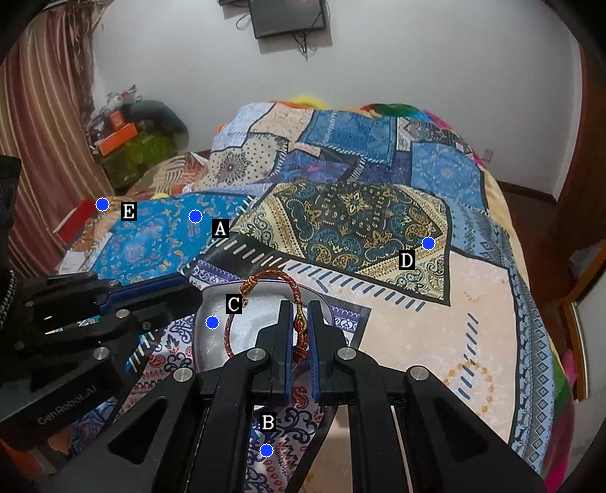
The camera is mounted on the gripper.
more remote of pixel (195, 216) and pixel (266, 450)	pixel (195, 216)
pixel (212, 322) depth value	0.15 meters
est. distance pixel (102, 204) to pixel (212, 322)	1.07 meters
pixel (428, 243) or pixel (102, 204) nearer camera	pixel (428, 243)
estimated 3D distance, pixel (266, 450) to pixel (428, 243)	0.24 meters
